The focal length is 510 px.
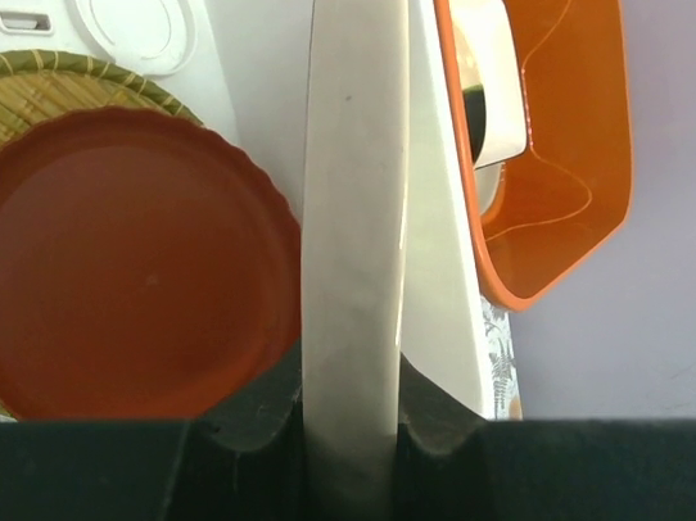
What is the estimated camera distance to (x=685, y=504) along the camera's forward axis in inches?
1.17

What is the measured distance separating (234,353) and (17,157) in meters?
0.138

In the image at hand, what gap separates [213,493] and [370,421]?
37 mm

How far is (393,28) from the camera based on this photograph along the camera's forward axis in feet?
0.243

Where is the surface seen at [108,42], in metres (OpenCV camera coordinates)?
(-0.128, -0.117, 0.272)

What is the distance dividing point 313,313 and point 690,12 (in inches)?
24.25

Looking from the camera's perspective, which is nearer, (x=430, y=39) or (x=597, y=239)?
(x=430, y=39)

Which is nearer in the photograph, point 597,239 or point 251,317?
point 251,317

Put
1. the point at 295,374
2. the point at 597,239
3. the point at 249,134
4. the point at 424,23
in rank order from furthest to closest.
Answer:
the point at 597,239, the point at 249,134, the point at 424,23, the point at 295,374

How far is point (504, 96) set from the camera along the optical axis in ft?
1.512

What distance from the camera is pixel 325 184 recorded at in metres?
0.073

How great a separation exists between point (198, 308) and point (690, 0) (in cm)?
56.4

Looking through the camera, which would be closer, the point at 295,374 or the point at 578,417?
the point at 295,374

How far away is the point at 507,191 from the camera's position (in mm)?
616

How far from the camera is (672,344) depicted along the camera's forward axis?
60.9 cm

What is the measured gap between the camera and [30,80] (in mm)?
234

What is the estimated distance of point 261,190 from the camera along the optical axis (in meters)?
0.297

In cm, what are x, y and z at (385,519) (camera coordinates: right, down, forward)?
(0.5, 3.7, 7.1)

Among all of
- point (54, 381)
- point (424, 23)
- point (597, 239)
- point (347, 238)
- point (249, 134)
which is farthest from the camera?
point (597, 239)

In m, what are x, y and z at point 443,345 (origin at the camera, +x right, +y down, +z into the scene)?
(0.053, 0.048, 0.279)

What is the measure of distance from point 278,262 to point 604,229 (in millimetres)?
353

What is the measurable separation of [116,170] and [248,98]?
0.101 m

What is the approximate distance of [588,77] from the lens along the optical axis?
0.543m
